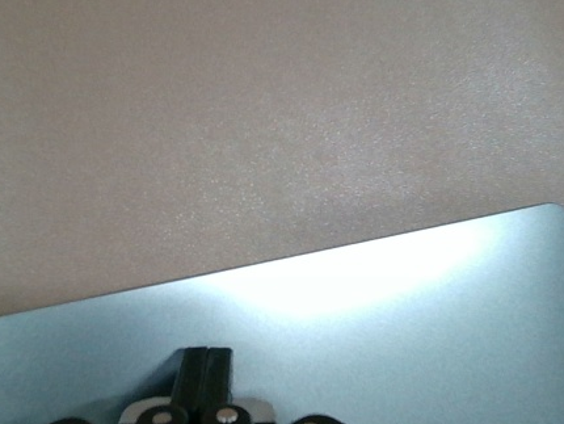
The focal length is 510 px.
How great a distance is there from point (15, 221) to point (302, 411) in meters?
0.115

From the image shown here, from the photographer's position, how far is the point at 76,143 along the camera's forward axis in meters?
0.168

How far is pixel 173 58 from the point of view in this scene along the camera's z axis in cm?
17.9

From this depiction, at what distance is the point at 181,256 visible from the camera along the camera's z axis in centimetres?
17.3

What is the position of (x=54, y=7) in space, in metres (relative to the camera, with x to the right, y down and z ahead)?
(-0.081, -0.073, 0.170)

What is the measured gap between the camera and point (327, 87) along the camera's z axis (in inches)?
7.53

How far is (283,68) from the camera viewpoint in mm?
188

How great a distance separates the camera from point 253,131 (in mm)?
183

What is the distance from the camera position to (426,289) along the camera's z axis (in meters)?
0.190

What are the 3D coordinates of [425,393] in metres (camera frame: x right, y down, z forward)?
(0.050, 0.063, 0.186)

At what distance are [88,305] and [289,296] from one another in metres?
0.067

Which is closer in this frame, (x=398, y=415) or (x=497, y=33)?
(x=398, y=415)

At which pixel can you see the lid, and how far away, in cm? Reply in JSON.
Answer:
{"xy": [419, 313], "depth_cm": 18.8}

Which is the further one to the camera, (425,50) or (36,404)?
(425,50)

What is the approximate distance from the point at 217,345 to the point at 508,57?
0.162m

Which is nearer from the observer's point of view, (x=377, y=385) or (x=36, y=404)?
(x=36, y=404)

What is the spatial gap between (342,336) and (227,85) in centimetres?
9.8

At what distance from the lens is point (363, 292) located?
0.605 feet
